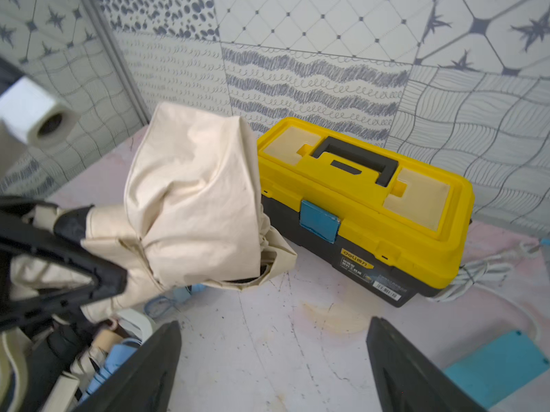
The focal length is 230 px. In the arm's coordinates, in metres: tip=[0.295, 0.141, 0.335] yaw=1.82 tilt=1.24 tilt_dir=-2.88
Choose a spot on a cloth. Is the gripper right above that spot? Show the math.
Cloth: pixel (188, 230)
Where the gripper would land: (279, 410)
Offset right in the picture ~ -0.050 m
Offset up in the picture ~ 0.052 m
Picture right, in the arm's axes = (cos(yaw), sin(yaw)) = (cos(1.82), sin(1.82)) = (-0.247, 0.969)
Picture up, in the arm's axes = (-sin(yaw), cos(yaw)) = (-0.969, -0.247)
Move = offset right * picture right + offset up * picture up = -0.050 * (-0.247, 0.969) + 0.052 * (-0.969, -0.247) = (-0.038, -0.061) m
New position = tip + move = (0.295, 0.141) + (-0.038, -0.061) = (0.257, 0.080) m
Length of the move = sqrt((-0.038)**2 + (-0.061)**2) = 0.072 m
Lined up (within 0.02 m)? 0.072 >= 0.02, so no
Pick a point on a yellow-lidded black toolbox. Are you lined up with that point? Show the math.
Yellow-lidded black toolbox: pixel (374, 209)
Where the gripper would land: (279, 410)
Offset right in the picture ~ 0.134 m
Offset up in the picture ~ 0.183 m
Picture right, in the arm's axes = (cos(yaw), sin(yaw)) = (cos(1.82), sin(1.82)) = (-0.247, 0.969)
Picture up, in the arm's axes = (-sin(yaw), cos(yaw)) = (-0.969, -0.247)
Move = offset right * picture right + offset up * picture up = 0.134 * (-0.247, 0.969) + 0.183 * (-0.969, -0.247) = (-0.210, 0.085) m
New position = tip + move = (0.295, 0.141) + (-0.210, 0.085) = (0.085, 0.226) m
Length of the move = sqrt((-0.210)**2 + 0.085**2) = 0.227 m
Lined up (within 0.02 m)? 0.227 >= 0.02, so no
